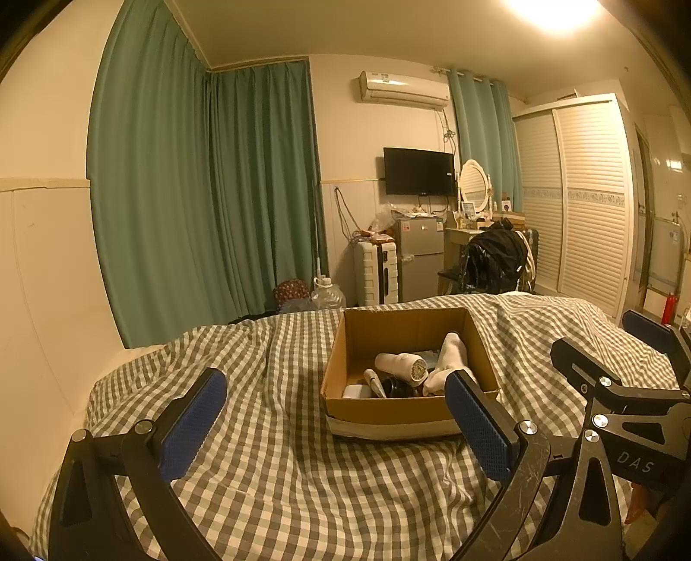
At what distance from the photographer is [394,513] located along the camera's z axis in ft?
0.700

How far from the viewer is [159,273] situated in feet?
3.460

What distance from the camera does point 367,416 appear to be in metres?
0.294

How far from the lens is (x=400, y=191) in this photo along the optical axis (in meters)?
2.220

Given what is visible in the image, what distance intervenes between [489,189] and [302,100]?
6.673 ft

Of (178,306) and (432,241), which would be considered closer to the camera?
(178,306)

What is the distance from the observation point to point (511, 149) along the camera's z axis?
216.2cm

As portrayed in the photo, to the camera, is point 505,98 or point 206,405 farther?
point 505,98

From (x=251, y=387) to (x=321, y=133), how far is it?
7.494ft

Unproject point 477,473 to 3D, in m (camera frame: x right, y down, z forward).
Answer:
(0.181, 0.226, 0.246)

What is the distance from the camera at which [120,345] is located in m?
0.650

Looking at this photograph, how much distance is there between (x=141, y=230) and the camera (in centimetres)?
90.5

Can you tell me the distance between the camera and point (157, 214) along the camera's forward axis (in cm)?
105.2

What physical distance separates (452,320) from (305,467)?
0.327 m

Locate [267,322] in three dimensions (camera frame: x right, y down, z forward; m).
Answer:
(-0.172, 0.068, 0.665)

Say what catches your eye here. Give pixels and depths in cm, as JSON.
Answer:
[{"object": "white bottle", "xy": [401, 367], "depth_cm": 38.0}, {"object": "checked bed", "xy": [267, 475], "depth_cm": 24.5}, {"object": "tube", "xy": [374, 383], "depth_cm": 37.4}]

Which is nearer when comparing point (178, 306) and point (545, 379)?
point (545, 379)

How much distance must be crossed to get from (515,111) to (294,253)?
121.47 inches
